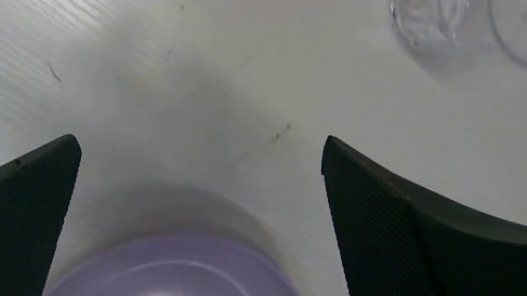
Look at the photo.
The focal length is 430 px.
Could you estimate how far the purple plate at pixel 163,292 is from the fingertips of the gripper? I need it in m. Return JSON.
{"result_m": 0.165}

